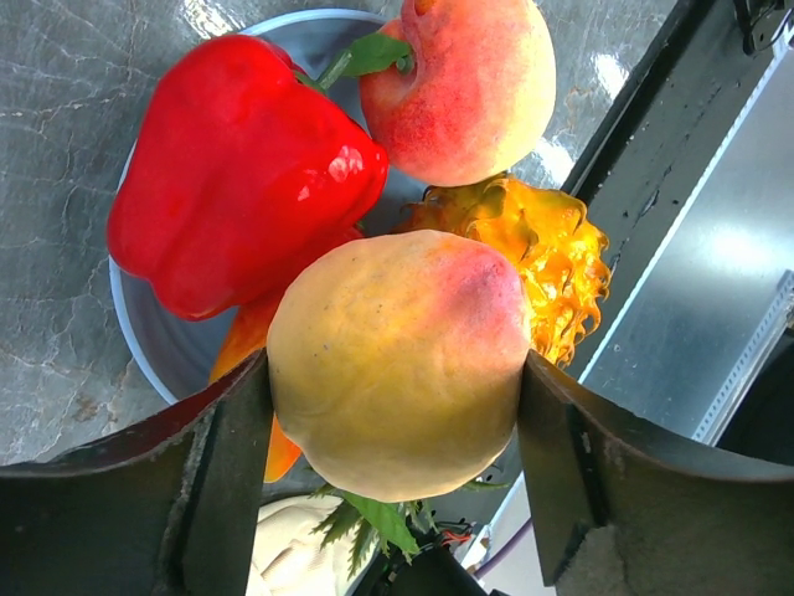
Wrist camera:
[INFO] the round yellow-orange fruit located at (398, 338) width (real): 6.9 centimeters
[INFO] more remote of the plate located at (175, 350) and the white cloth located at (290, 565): The white cloth
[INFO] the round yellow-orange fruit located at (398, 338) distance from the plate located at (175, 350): 12.0 centimeters
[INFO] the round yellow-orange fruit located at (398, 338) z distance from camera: 11.8 centimeters
